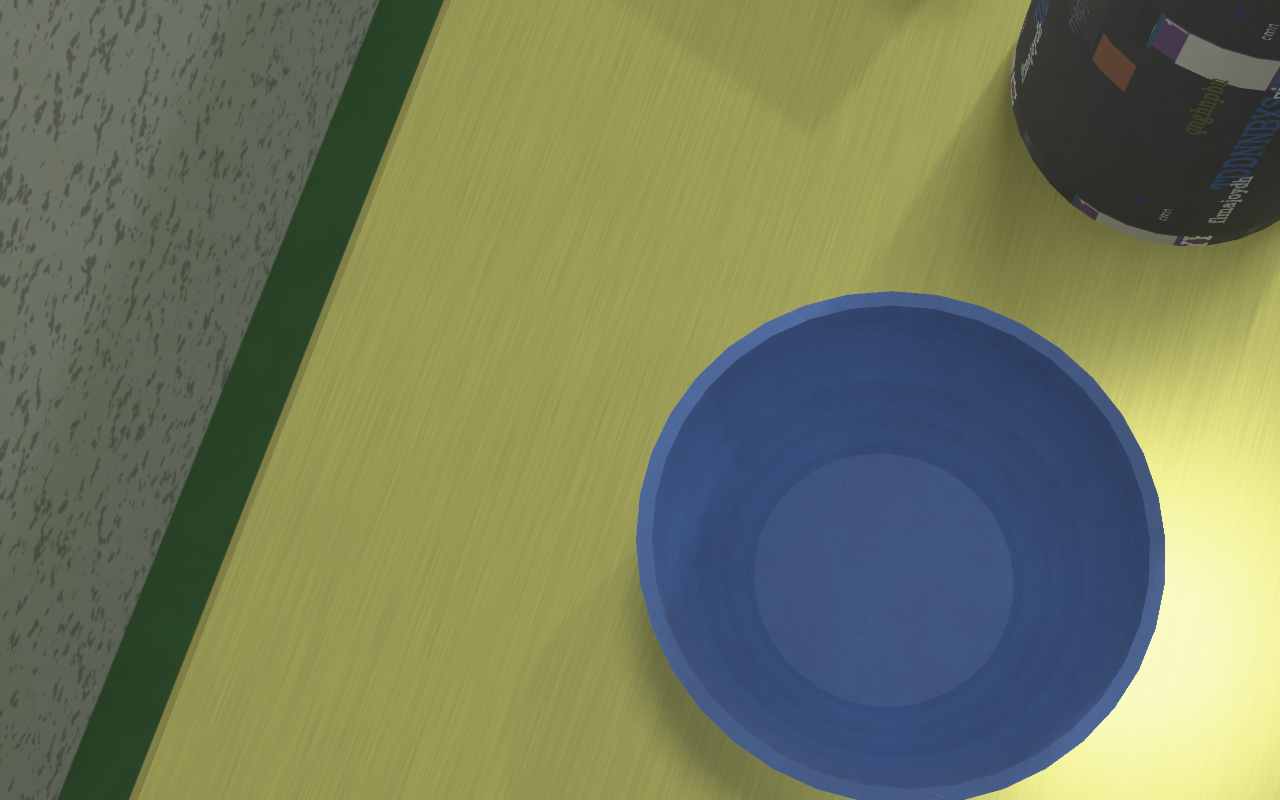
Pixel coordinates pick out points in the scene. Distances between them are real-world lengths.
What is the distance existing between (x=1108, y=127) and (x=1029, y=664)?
106 mm

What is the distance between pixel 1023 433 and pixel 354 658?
141 mm

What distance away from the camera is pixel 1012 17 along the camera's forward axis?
53.6 centimetres

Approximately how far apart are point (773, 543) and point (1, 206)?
0.471m

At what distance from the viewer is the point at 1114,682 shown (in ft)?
1.495

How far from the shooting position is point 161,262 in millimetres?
1090

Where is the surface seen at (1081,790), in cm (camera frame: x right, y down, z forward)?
(8.7, 7.7, 48.4)

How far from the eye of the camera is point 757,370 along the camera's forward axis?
481 mm

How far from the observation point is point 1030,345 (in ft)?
1.562

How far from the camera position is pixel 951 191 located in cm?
52.3

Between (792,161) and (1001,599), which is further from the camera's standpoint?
(792,161)

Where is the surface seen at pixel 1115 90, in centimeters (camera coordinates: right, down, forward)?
(9.0, -5.9, 46.6)

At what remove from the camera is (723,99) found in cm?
52.8

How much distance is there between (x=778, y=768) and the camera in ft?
1.476

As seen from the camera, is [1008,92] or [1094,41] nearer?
[1094,41]

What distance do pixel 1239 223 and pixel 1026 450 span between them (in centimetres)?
6.6

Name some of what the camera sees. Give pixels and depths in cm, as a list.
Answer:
- bowl (901, 547): 49.4 cm

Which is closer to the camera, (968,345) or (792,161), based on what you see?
(968,345)
